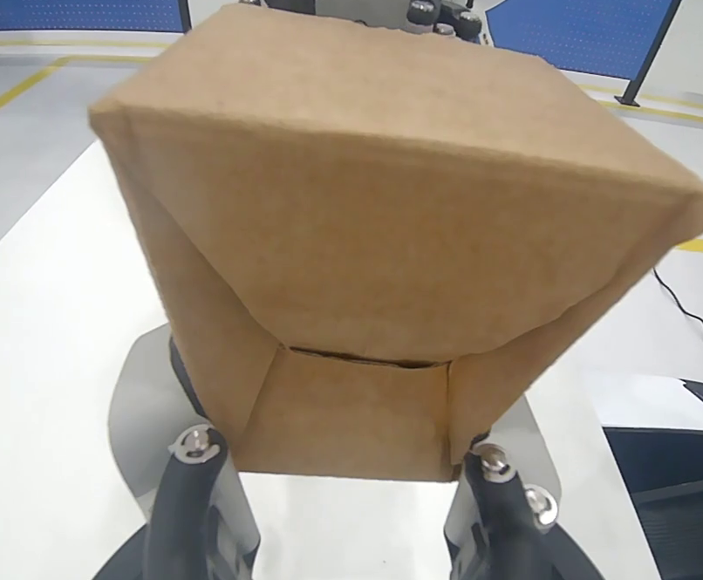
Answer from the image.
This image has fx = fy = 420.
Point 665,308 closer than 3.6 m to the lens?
yes
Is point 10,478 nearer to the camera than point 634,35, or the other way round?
point 10,478
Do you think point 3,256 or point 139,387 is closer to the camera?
point 139,387
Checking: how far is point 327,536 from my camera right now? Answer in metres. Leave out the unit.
0.252
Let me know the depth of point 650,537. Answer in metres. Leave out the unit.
0.566
